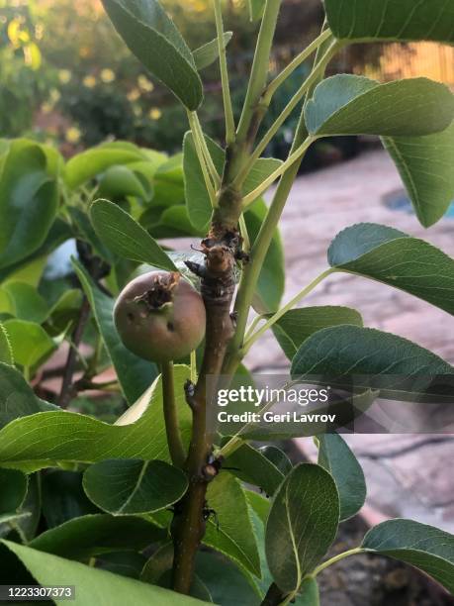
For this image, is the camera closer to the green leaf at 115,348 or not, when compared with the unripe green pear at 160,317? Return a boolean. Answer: False
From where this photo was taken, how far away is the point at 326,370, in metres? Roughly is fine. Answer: 0.36
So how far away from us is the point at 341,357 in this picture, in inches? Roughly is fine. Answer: 14
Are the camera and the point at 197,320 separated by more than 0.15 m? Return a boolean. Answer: True
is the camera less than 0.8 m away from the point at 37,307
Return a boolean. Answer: True
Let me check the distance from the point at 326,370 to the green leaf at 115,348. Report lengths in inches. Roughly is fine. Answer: 5
